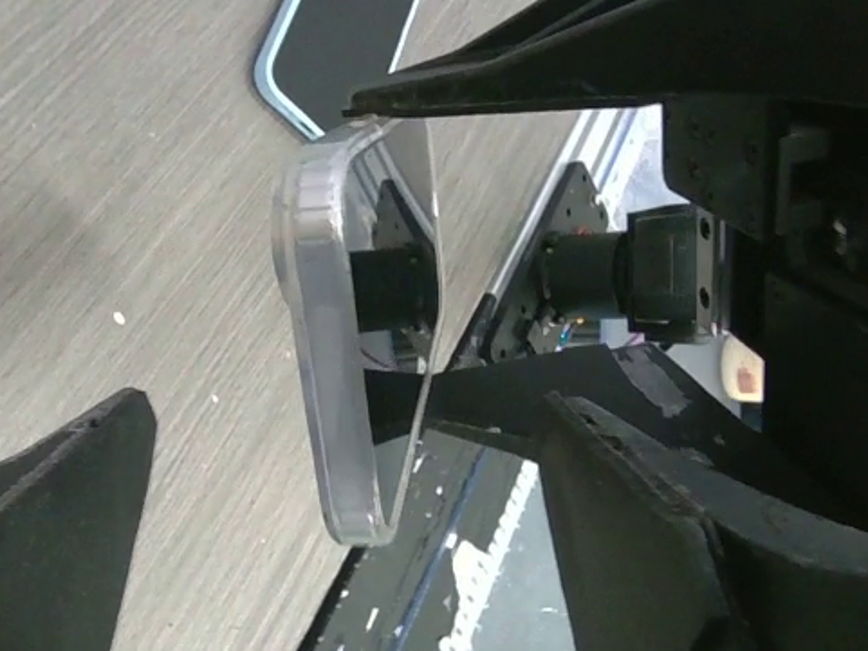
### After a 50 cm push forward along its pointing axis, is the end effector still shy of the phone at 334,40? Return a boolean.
False

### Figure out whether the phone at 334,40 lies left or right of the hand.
left

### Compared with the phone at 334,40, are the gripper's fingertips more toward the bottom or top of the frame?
Bottom

